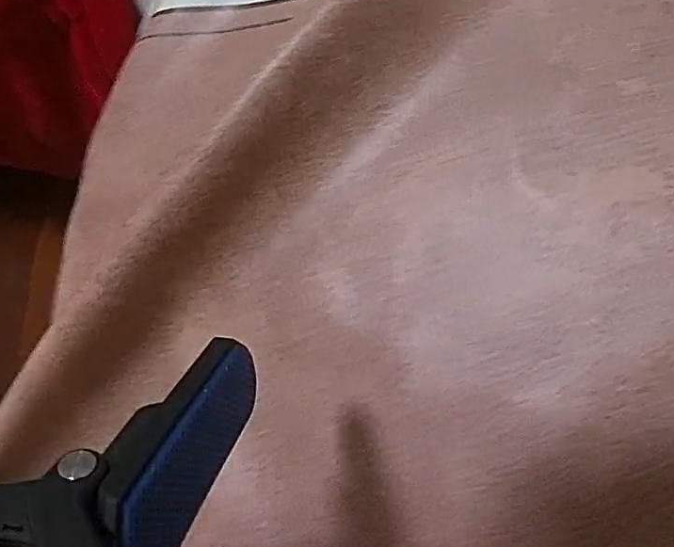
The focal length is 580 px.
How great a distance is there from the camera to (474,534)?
0.140 metres

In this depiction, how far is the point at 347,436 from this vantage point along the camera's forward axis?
160mm

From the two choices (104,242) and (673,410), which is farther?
(104,242)

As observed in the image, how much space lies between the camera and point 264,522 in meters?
0.166

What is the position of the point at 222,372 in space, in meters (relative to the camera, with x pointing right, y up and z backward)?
(-0.023, -0.019, -0.111)

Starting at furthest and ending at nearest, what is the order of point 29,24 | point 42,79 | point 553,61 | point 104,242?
point 42,79
point 29,24
point 104,242
point 553,61

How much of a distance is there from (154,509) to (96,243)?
162 mm

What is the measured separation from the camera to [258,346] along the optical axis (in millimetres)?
177

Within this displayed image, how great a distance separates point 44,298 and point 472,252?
945mm

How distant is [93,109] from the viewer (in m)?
0.406

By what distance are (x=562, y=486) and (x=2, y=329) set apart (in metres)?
1.095

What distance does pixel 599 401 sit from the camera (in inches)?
5.22

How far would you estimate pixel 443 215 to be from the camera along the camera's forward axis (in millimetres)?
160

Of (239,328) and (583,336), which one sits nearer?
(583,336)

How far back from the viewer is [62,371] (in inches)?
7.48

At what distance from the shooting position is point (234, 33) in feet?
0.688

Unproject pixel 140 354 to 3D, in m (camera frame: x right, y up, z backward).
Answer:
(-0.069, -0.029, -0.192)

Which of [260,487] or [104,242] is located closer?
[260,487]

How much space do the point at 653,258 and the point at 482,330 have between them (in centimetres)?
4.9

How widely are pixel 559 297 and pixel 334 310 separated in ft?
0.209

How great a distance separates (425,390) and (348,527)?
47 mm

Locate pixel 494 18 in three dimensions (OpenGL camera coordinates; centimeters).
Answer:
(4.8, 8.0, -16.3)

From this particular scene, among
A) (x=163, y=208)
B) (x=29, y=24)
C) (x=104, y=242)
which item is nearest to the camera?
(x=163, y=208)
